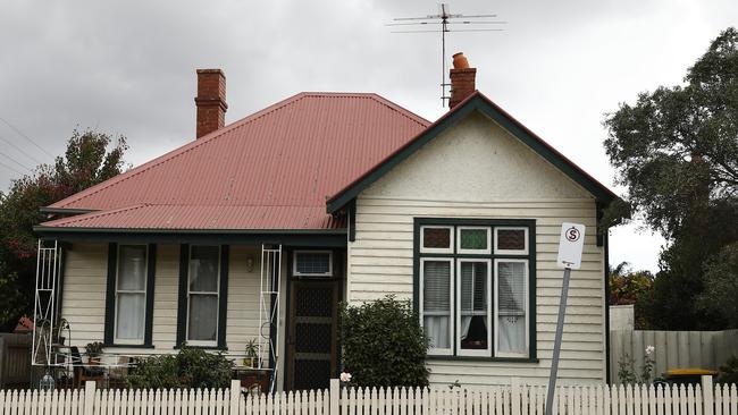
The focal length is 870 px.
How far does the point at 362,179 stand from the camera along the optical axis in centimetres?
1384

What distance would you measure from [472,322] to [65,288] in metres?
7.59

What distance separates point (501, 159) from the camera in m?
14.2

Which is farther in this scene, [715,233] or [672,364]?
[672,364]

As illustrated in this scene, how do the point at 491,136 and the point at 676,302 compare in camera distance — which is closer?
the point at 491,136

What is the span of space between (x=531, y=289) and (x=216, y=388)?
209 inches

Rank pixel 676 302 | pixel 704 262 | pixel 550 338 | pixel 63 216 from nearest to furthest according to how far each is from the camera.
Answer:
pixel 704 262
pixel 550 338
pixel 63 216
pixel 676 302

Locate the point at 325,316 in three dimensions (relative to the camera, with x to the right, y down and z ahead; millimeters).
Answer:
(-798, 2001, 15938)

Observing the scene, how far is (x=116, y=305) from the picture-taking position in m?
16.0

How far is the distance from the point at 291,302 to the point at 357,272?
2.22 metres

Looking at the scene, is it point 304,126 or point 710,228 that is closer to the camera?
point 710,228

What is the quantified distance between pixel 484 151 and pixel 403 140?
4.48 metres

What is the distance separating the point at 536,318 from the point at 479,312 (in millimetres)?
900

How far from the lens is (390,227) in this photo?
14.2m

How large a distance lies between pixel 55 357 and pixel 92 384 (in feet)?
14.4

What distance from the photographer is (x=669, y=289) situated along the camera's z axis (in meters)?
21.6

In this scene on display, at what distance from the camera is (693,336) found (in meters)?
16.2

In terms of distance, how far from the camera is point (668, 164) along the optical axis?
11.4 metres

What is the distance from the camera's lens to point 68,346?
51.3 ft

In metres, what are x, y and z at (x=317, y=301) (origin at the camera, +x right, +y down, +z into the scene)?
(-0.95, 1.72, 15.98)

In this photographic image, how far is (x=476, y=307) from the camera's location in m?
14.1

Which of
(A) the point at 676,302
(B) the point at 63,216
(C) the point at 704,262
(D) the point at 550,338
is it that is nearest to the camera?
(C) the point at 704,262

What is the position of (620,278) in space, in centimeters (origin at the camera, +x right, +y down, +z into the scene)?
(864, 244, 2998)
